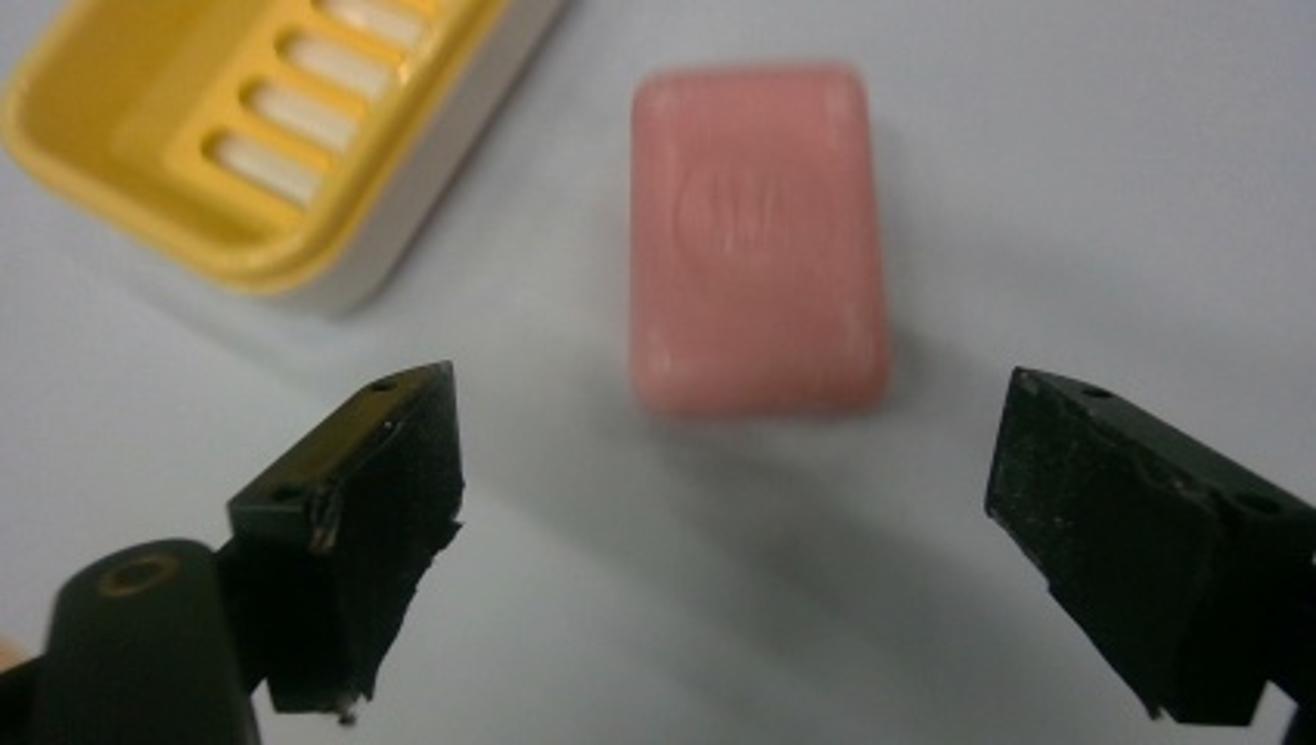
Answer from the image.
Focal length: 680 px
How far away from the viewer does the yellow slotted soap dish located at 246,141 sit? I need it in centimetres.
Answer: 17.4 centimetres
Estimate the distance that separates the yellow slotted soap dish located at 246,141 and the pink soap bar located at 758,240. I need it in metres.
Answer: 0.136 metres
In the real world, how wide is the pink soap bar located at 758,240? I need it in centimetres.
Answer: 5.1 centimetres
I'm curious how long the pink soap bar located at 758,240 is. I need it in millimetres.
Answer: 76 millimetres
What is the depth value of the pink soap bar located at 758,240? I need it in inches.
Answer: 5.5 inches
